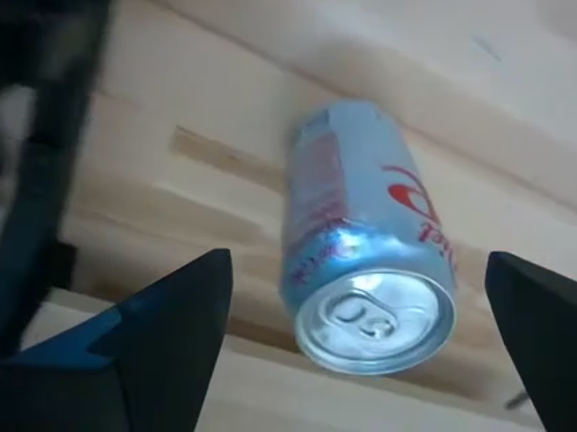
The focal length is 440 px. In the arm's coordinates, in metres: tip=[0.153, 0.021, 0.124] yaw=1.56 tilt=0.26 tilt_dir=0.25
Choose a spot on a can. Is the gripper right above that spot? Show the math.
Can: pixel (369, 262)
Where the gripper would land: (323, 77)
Offset right in the picture ≈ 0.006 m
Offset up in the picture ≈ -0.016 m
Picture right, in the arm's axes = (cos(yaw), sin(yaw)) = (cos(1.56), sin(1.56)) = (0.011, 1.000)
Picture up, in the arm's axes = (-sin(yaw), cos(yaw)) = (-1.000, 0.011)
Move = offset right · picture right + offset up · picture up = 0.006 · (0.011, 1.000) + (-0.016) · (-1.000, 0.011) = (0.016, 0.006) m
New position = tip + move = (0.153, 0.021) + (0.016, 0.006) = (0.169, 0.027) m
Distance to move = √(0.016² + 0.006²) = 0.017 m
Lined up (within 0.02 m)? 0.017 < 0.02, so yes
